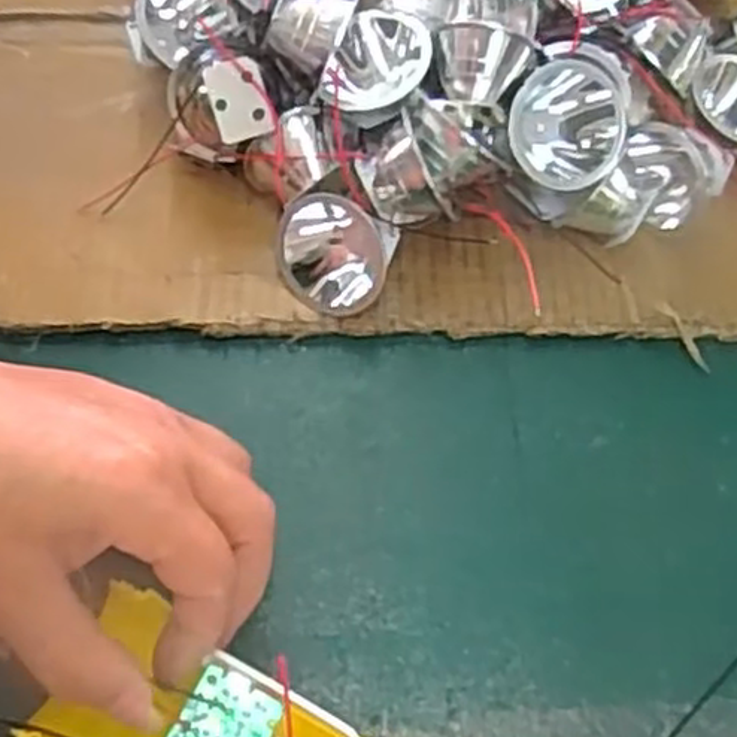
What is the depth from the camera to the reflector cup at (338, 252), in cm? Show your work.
Edge pixels: (289, 201), (374, 304)
Actual size across the view ≈ 4.8 cm
Size in pixels = √((374 − 289)² + (304 − 201)²) = 134 px
Focal length ≈ 1000 px
Distance from the camera = focal length × actual size ÷ size in pixels = 1000 × 4.8 ÷ 134 = 35.8 cm
